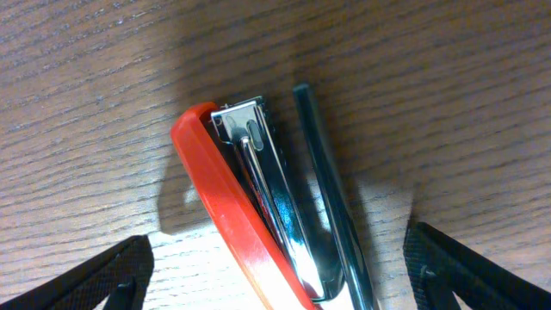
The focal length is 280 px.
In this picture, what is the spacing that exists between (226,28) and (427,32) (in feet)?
0.18

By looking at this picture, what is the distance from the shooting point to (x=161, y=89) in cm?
8.9

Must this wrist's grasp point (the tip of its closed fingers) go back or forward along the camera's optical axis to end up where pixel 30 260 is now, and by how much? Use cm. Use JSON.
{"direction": "forward", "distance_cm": 2.6}

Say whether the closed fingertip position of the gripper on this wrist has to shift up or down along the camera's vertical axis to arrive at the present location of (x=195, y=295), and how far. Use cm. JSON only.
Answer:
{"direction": "down", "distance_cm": 2.6}

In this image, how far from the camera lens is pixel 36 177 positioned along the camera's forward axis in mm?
106

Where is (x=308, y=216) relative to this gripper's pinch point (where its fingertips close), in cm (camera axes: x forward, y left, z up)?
(0.4, -1.3, 1.3)

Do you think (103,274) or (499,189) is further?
(499,189)

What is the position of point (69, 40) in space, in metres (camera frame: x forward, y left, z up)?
(0.086, 0.064, 0.035)

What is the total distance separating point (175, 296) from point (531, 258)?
136mm

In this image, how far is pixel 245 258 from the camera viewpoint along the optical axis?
0.08m

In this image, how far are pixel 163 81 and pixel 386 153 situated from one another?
0.07m

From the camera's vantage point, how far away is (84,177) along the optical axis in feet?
0.34

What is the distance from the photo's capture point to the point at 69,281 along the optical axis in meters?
0.06

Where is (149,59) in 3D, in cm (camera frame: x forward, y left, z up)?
(8.6, 3.8, 2.9)

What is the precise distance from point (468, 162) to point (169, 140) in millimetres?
97

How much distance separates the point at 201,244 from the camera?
0.355 feet

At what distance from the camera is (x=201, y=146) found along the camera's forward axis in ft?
0.23

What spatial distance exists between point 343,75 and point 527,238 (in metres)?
0.08

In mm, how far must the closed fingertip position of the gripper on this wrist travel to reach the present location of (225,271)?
28

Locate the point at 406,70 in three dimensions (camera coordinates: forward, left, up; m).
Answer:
(0.079, -0.038, 0.024)

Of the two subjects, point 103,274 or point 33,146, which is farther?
point 33,146

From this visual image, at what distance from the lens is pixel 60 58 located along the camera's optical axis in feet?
0.29

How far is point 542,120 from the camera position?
0.263 feet

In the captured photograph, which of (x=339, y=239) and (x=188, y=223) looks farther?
(x=188, y=223)

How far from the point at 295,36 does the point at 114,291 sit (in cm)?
8.0
